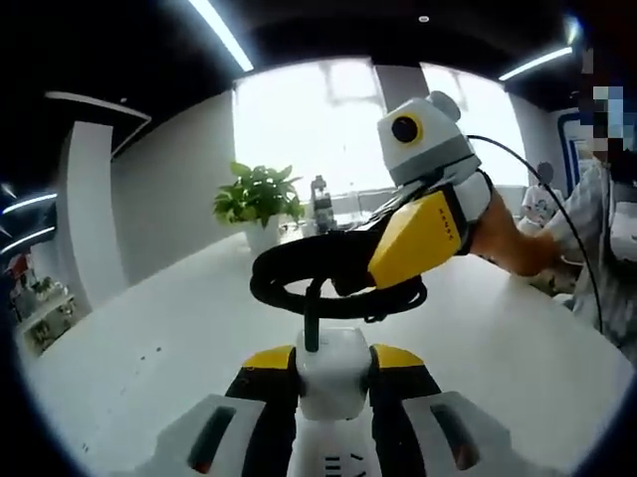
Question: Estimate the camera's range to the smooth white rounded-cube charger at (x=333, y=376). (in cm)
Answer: 8.2 centimetres

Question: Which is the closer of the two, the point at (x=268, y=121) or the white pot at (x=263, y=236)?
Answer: the white pot at (x=263, y=236)

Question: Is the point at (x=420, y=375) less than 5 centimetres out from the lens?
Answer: no

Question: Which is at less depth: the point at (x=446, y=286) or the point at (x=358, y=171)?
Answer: the point at (x=446, y=286)

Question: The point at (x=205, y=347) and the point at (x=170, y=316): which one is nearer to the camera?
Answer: the point at (x=205, y=347)

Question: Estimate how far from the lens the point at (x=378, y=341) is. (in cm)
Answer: 21.5 centimetres

